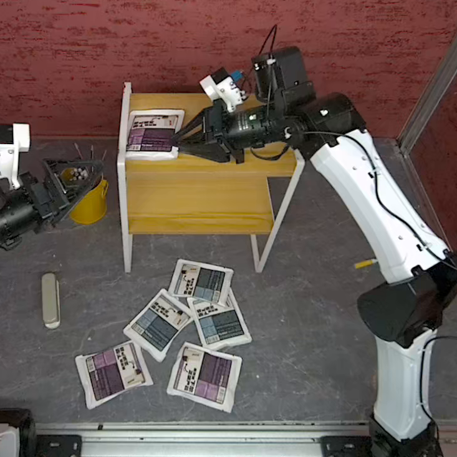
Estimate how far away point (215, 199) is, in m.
0.910
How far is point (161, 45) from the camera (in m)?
1.041
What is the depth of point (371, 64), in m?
1.087
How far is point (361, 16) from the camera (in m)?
0.986
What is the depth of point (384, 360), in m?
0.604
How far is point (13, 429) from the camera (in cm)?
64.1
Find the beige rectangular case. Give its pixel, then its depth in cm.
(52, 292), 91.2 cm
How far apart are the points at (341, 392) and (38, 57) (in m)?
0.956
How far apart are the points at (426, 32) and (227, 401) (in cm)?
90.2
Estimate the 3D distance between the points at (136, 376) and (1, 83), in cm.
77.0
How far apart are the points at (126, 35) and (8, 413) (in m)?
0.774
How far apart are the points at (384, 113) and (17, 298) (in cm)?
102.2
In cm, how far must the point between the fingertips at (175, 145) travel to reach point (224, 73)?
13.9
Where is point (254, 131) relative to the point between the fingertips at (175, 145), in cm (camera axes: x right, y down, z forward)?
11.2, -1.3, -8.4
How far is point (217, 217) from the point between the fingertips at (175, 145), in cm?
21.1
